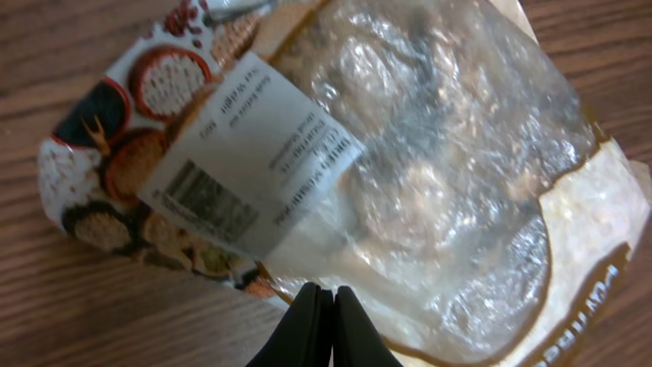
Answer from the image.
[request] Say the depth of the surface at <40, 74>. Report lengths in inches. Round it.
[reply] 4 in
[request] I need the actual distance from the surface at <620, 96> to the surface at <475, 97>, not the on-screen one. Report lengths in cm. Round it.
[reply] 8 cm
